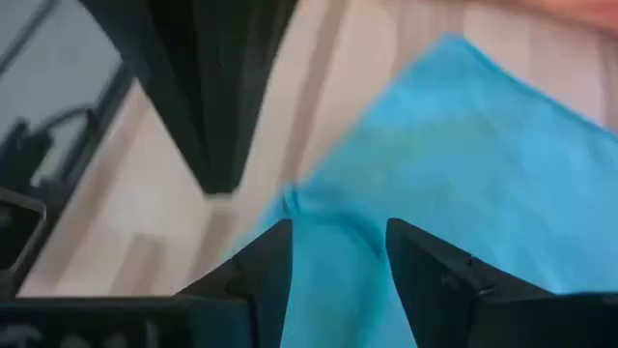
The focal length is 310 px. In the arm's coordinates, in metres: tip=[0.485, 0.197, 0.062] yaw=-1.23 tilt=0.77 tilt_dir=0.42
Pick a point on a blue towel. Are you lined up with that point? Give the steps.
Blue towel: at (466, 158)
Spot straight below the gripper: (338, 260)
Gap right in the image ≈ 0.079 m
Gap up in the image ≈ 0.059 m
Image right, in the arm's axes = (cos(yaw), sin(yaw)) = (cos(-1.23), sin(-1.23)) = (0.334, -0.942)
Image up, in the arm's axes = (-sin(yaw), cos(yaw)) = (0.942, 0.334)
Move = gap right · image right + gap up · image up = 0.079 · (0.334, -0.942) + 0.059 · (0.942, 0.334) = (0.082, -0.055) m
Target = tip + move = (0.485, 0.197) + (0.082, -0.055) = (0.567, 0.142) m
Distance to move = √(0.082² + (-0.055)²) = 0.099 m
Lined up (within 0.02 m)? 0.099 ≥ 0.02, so no
